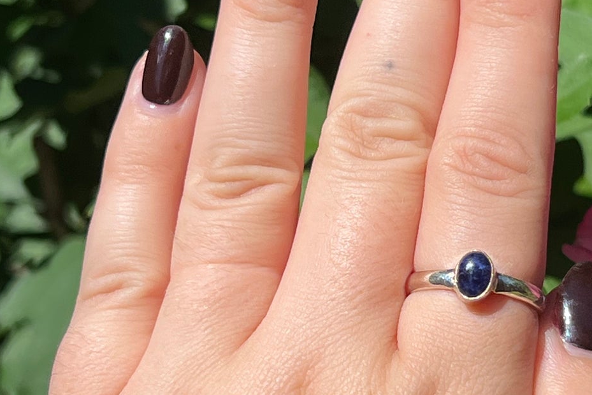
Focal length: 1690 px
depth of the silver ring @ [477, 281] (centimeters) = 24.6
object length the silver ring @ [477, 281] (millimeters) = 19
